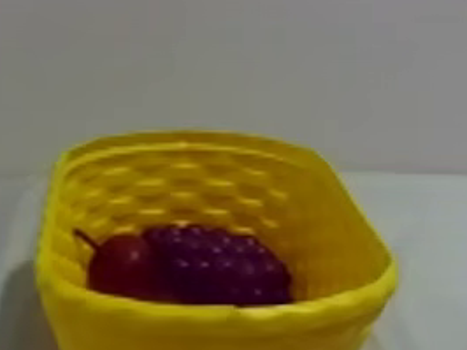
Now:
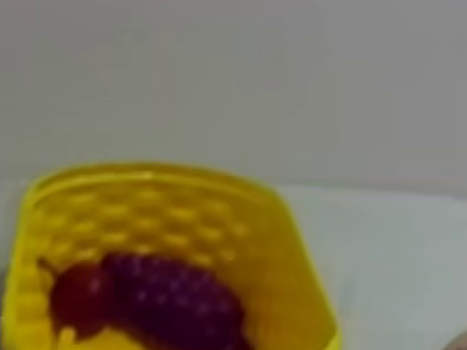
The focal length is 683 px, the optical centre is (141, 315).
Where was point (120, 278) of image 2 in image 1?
[160, 247]
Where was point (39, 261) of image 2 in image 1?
[75, 231]
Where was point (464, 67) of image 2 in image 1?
out of view
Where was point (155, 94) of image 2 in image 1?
[186, 84]
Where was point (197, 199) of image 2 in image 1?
[235, 166]
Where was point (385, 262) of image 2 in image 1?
[431, 236]
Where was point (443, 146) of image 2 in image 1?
out of view
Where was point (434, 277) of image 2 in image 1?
out of view
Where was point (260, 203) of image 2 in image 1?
[300, 162]
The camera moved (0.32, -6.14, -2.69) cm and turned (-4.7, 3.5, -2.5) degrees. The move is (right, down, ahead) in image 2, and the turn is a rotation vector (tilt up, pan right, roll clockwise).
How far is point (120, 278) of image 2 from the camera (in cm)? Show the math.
Same point in image 1: (160, 247)
Lens distortion: small
With the camera's turn undone = (160, 247) rotated by (4.7, -3.5, 2.5) degrees = (122, 190)
Disparity in y = 190 - 278 = -88 px
Pixels from centre = 190 - 315 = -125 px
Depth = (focal length · move down - pixels from centre · move ahead) / disparity = (683 · (-6.14) - (-125) · (-2.69)) / (-88) = (-4193.62 - 336.25) / (-88) = -4529.87 / (-88) = 51.5 cm
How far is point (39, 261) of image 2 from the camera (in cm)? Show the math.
Same point in image 1: (75, 231)
Lens distortion: small
With the camera's turn undone = (75, 231) rotated by (4.7, -3.5, 2.5) degrees = (36, 169)
Disparity in y = 169 - 261 = -92 px
Pixels from centre = 169 - 315 = -146 px
Depth = (focal length · move down - pixels from centre · move ahead) / disparity = (683 · (-6.14) - (-146) · (-2.69)) / (-92) = (-4193.62 - 392.74) / (-92) = -4586.36 / (-92) = 49.9 cm
